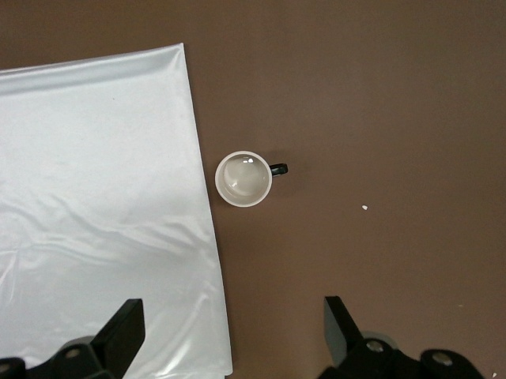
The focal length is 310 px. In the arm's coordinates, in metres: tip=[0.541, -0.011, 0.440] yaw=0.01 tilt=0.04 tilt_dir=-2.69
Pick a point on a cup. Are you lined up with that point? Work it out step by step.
Cup: pixel (243, 178)
Spot straight below the gripper: (255, 191)
Gap right in the picture ≈ -0.023 m
Gap up in the picture ≈ 0.025 m
Picture right, in the arm's axes = (cos(yaw), sin(yaw)) = (cos(0.01), sin(0.01)) = (1.000, 0.010)
Picture up, in the arm's axes = (-sin(yaw), cos(yaw)) = (-0.010, 1.000)
Move = gap right · picture right + gap up · picture up = -0.023 · (1.000, 0.010) + 0.025 · (-0.010, 1.000) = (-0.023, 0.025) m
Target = tip + move = (0.541, -0.011) + (-0.023, 0.025) = (0.518, 0.014) m
Distance to move = √((-0.023)² + 0.025²) = 0.034 m
Lined up (within 0.02 m)? 0.034 ≥ 0.02, so no
